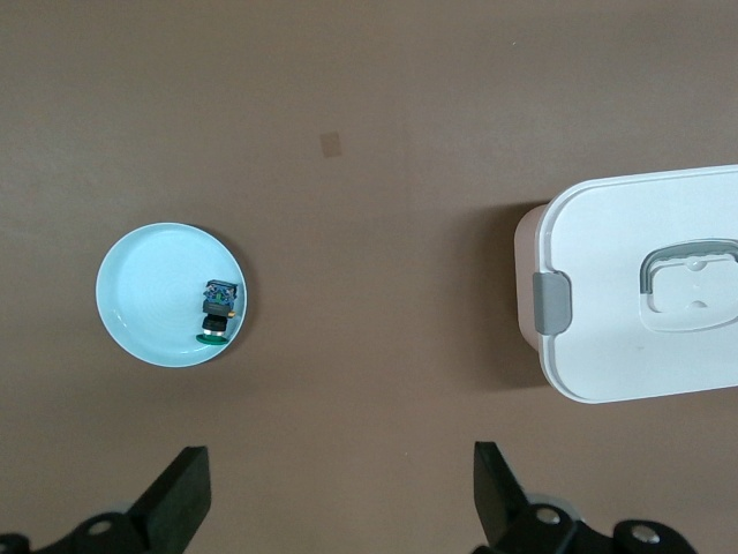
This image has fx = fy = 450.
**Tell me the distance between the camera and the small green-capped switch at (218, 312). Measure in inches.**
21.9 inches.

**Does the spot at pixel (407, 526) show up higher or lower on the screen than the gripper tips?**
Lower.

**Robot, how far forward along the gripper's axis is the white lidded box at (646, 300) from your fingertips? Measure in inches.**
12.0 inches.

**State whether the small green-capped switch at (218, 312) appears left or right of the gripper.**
Left.

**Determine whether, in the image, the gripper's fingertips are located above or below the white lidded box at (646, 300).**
Below.

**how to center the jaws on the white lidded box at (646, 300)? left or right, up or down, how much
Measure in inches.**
Right by 11.7 inches and up by 0.6 inches.

